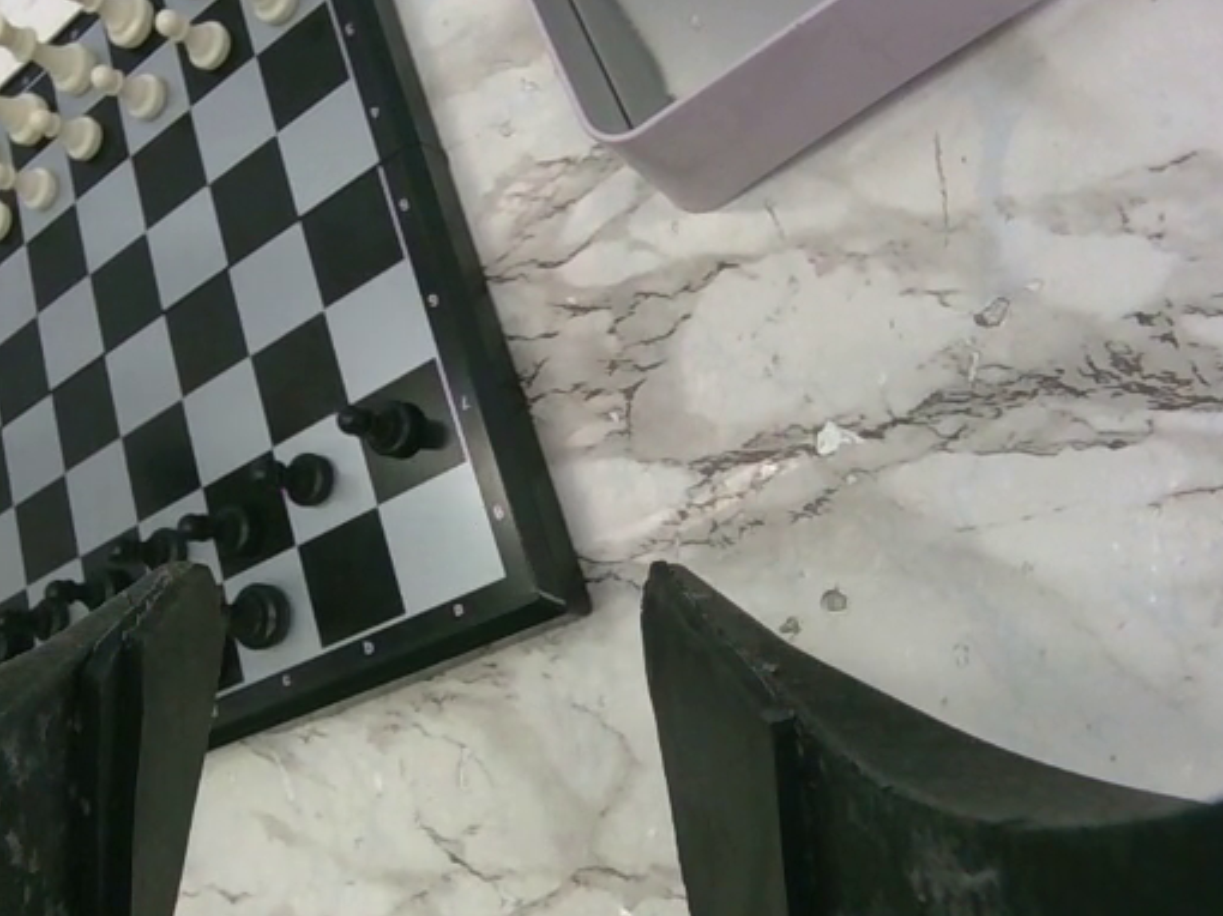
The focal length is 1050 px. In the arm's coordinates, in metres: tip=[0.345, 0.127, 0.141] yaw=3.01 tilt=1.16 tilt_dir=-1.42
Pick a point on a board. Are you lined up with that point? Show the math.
Board: at (236, 288)
Spot straight below the gripper: (728, 615)
Gap right in the picture ≈ -0.147 m
Gap up in the picture ≈ 0.108 m
Picture right, in the arm's axes = (cos(yaw), sin(yaw)) = (cos(3.01), sin(3.01)) = (-0.991, 0.131)
Picture up, in the arm's axes = (-sin(yaw), cos(yaw)) = (-0.131, -0.991)
Move = gap right · picture right + gap up · picture up = -0.147 · (-0.991, 0.131) + 0.108 · (-0.131, -0.991) = (0.132, -0.126) m
Goal = tip + move = (0.345, 0.127) + (0.132, -0.126) = (0.477, 0.001) m
Distance to move = √(0.132² + (-0.126)²) = 0.182 m
Lined up (within 0.02 m)? 0.182 ≥ 0.02, so no
